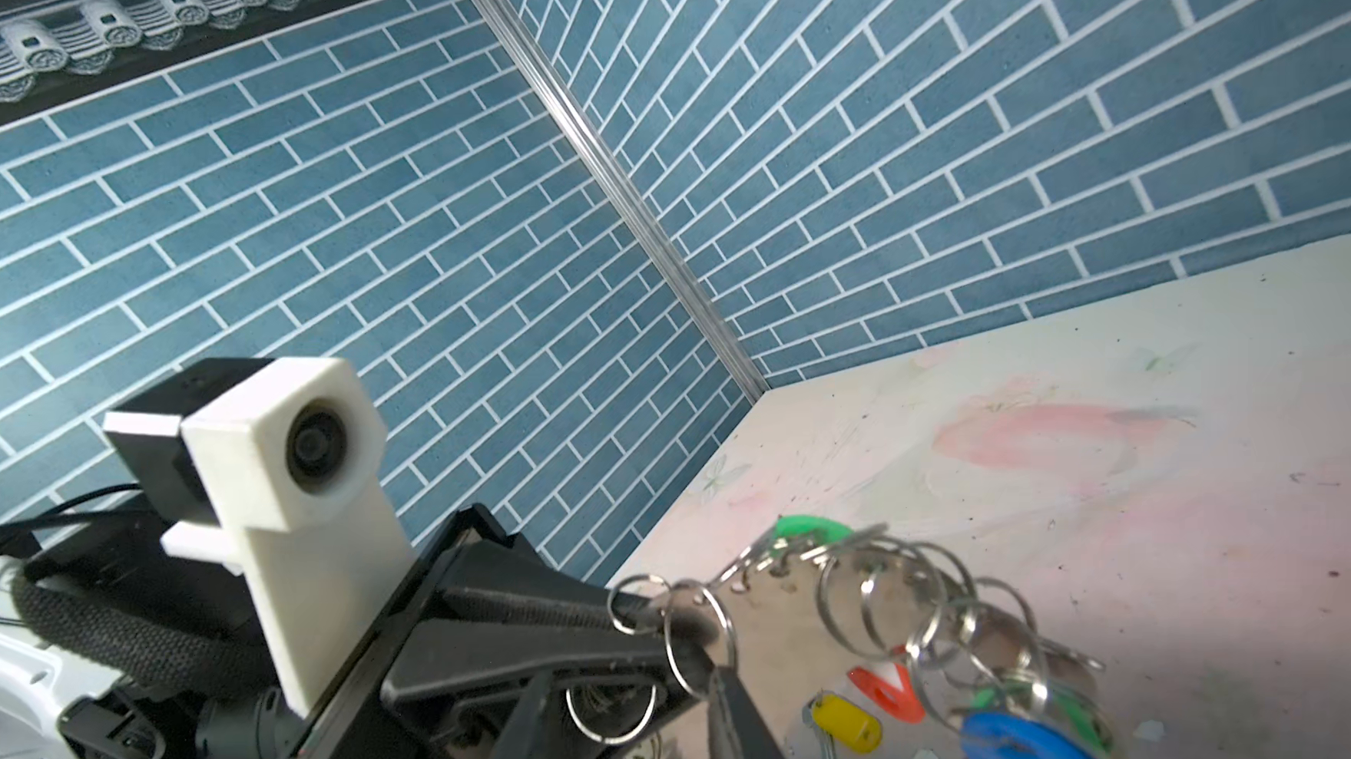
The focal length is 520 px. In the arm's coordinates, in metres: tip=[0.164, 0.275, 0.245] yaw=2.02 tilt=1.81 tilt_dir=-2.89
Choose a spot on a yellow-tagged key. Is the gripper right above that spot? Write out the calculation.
Yellow-tagged key: at (841, 719)
Going straight down, the gripper lands: below the picture
Error right in the picture ≈ 0.003 m
Error up in the picture ≈ 0.207 m
Picture right, in the arm's axes = (cos(yaw), sin(yaw)) = (cos(2.02), sin(2.02)) = (-0.434, 0.901)
Picture up, in the arm's axes = (-sin(yaw), cos(yaw)) = (-0.901, -0.434)
Move = error right × picture right + error up × picture up = 0.003 × (-0.434, 0.901) + 0.207 × (-0.901, -0.434) = (-0.188, -0.087) m
New position = tip + move = (0.164, 0.275) + (-0.188, -0.087) = (-0.024, 0.188) m
Distance to move = √((-0.188)² + (-0.087)²) = 0.207 m
Lined up (within 0.02 m)? 0.207 ≥ 0.02, so no
